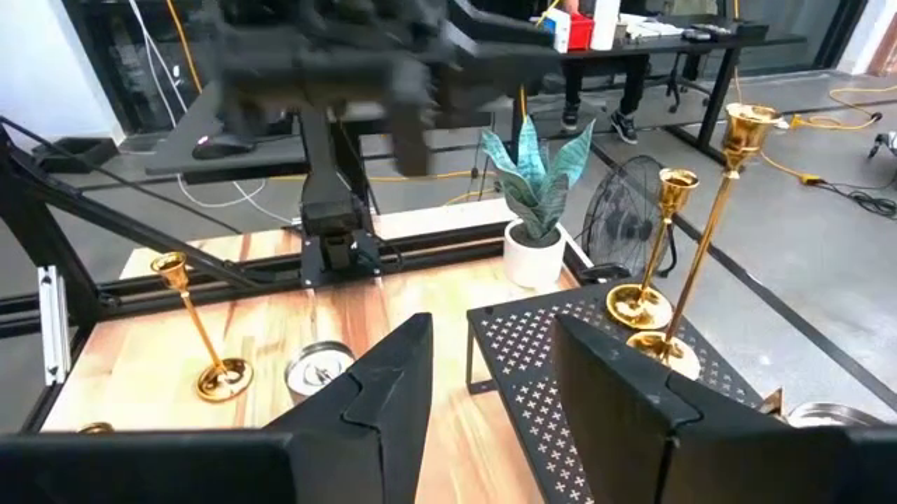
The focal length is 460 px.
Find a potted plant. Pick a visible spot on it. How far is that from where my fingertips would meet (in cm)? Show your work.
Where the fingertips would meet: pixel (501, 329), depth ≈ 10.9 cm
Potted plant: pixel (537, 181), depth ≈ 66.4 cm
Forward = object depth - fingertip depth = 66.4 - 10.9 = 55.5 cm
Right of the fingertips ≈ 10.7 cm
Down from the fingertips ≈ -12.3 cm
Straight-line distance = √(forward² + right² + down²) = √(55.5² + 10.7² + (-12.3)²) = 57.8 cm
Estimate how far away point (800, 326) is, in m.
1.838
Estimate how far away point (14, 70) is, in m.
2.783
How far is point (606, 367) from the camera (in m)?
0.076
